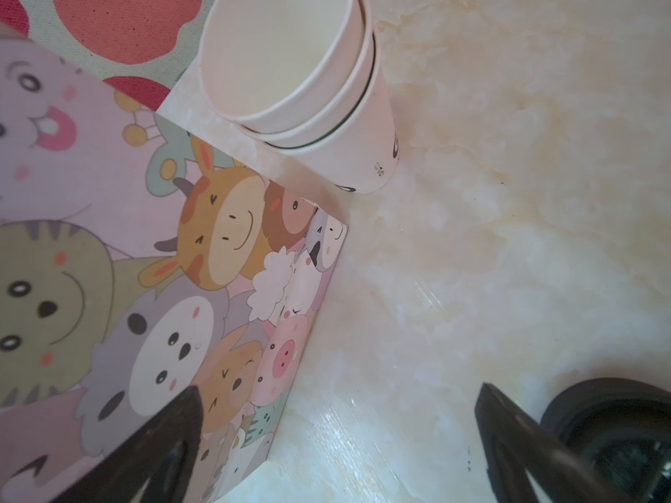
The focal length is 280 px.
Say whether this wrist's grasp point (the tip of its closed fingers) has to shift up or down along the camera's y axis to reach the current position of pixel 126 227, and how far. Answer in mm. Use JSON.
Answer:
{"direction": "up", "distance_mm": 54}

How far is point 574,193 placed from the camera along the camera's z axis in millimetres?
186

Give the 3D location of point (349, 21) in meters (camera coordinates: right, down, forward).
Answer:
(0.006, -0.084, 0.105)

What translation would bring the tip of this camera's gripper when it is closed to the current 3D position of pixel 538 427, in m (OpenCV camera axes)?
(0.052, -0.004, -0.023)

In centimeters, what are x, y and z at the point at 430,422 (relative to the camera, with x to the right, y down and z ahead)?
(6.9, 11.4, 20.7)

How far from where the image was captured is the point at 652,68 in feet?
0.58

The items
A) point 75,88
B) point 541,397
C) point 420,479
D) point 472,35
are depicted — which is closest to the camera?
point 75,88

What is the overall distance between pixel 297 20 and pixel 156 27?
364mm

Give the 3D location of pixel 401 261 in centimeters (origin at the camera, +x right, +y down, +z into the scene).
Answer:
(5.4, 0.7, 22.9)

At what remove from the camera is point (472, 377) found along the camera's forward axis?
19.9cm

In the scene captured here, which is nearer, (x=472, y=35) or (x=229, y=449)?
(x=229, y=449)

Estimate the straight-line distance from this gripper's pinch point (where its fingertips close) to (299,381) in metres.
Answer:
0.17

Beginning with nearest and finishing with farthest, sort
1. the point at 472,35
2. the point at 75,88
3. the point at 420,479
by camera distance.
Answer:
the point at 75,88 < the point at 420,479 < the point at 472,35

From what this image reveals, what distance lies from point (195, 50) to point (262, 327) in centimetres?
45.8

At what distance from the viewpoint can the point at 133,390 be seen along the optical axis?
11.4 cm

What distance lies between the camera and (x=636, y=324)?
6.57 inches

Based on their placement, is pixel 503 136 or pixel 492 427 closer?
pixel 492 427

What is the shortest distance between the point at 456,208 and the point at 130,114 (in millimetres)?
204

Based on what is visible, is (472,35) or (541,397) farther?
(472,35)

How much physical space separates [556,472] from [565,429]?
12.7 centimetres

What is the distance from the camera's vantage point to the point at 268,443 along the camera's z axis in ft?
0.82

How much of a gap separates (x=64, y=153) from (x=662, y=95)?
1.000ft

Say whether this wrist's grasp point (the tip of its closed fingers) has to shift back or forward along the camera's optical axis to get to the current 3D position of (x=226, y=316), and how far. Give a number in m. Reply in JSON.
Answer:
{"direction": "forward", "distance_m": 0.052}

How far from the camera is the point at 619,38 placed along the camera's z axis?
18.5 centimetres

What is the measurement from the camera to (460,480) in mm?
195

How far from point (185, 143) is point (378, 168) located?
0.445 feet

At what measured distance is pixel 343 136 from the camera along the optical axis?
14.6cm
